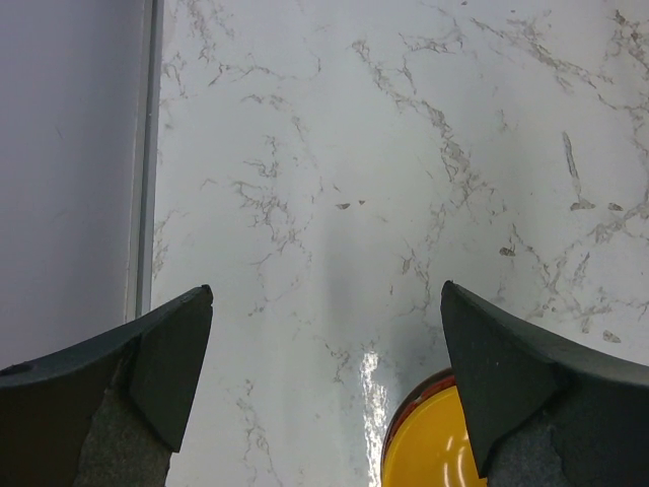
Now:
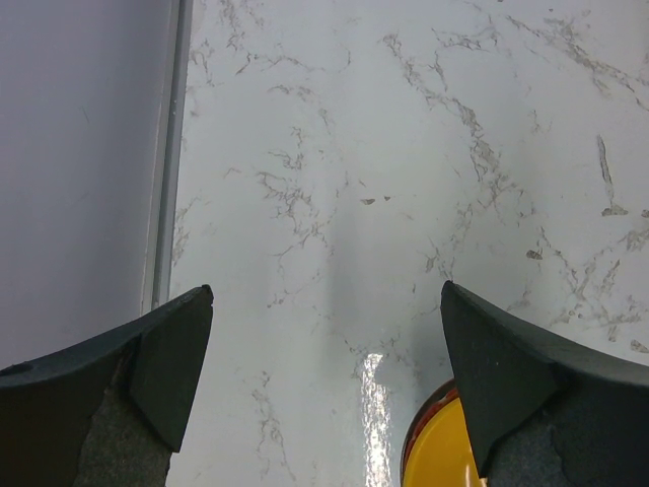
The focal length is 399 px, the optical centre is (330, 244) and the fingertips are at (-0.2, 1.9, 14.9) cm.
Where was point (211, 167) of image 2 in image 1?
[187, 179]
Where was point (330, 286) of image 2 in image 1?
[309, 292]
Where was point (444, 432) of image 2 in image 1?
[420, 431]
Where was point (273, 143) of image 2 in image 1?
[247, 152]
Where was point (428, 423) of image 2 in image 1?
[403, 423]
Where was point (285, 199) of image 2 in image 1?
[262, 207]
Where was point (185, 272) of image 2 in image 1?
[165, 284]
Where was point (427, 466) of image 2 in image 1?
[405, 466]
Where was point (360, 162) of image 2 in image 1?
[334, 168]
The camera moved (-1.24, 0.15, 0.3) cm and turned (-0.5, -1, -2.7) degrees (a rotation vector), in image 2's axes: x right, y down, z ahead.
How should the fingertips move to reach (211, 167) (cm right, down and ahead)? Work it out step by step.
In image 1: (187, 179)
Lens distortion: small
Without the rotation = (187, 179) rotated by (0.5, 1, 2.7) degrees = (198, 169)
Shift in x = 198 − 211 = -13 px
Pixels from centre = 198 − 330 = -132 px
Depth = (focal length × move right − pixels from centre × move ahead) / shift = (399 × (-1.24) − (-132) × 0.3) / (-13) = (-494.76 − (-39.6)) / (-13) = -455.16 / (-13) = 35.0 cm
Right of the camera = (x − centre x) × depth / focal length = (211 − 330) × 35.0 / 399 = -10.4 cm
Down from the camera = (y − centre y) × depth / focal length = (167 − 244) × 35.0 / 399 = -6.8 cm
Offset = (right, down, depth) − fingertips = (-10.4, -6.8, 35.0) − (-0.2, 1.9, 14.9) = (-10.2, -8.7, 20.1) cm
Between the fingers? no
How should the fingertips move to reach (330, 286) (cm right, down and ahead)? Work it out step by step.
In image 1: (309, 292)
Lens distortion: small
Without the rotation = (309, 292) rotated by (0.5, 1, 2.7) degrees = (314, 288)
Shift in x = 314 − 330 = -16 px
Pixels from centre = 314 − 330 = -16 px
Depth = (focal length × move right − pixels from centre × move ahead) / shift = (399 × (-1.24) − (-16) × 0.3) / (-16) = (-494.76 − (-4.8)) / (-16) = -489.96 / (-16) = 30.6 cm
Right of the camera = (x − centre x) × depth / focal length = (330 − 330) × 30.6 / 399 = 0.0 cm
Down from the camera = (y − centre y) × depth / focal length = (286 − 244) × 30.6 / 399 = 3.2 cm
Offset = (right, down, depth) − fingertips = (0.0, 3.2, 30.6) − (-0.2, 1.9, 14.9) = (0.2, 1.3, 15.7) cm
Between the fingers? no
